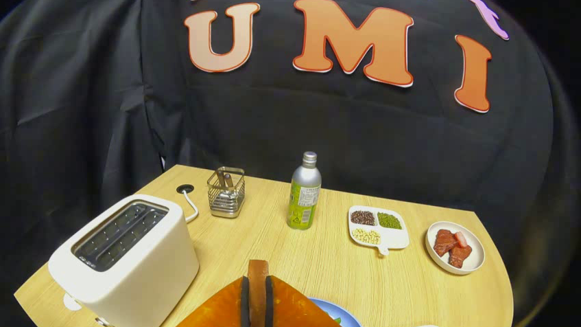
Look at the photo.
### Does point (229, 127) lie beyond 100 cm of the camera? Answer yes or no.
No.

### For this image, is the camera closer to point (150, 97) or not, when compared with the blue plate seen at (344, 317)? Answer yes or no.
No.

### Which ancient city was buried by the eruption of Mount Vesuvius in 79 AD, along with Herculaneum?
Pompeii

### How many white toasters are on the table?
There is one white toaster.

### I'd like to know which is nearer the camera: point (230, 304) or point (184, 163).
Point (230, 304).

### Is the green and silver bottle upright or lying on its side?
It is upright.

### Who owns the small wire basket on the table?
The photo can't tell us that.

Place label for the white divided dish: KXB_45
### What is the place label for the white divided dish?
KXB_45

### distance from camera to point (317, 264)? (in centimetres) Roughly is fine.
Roughly 40 cm.

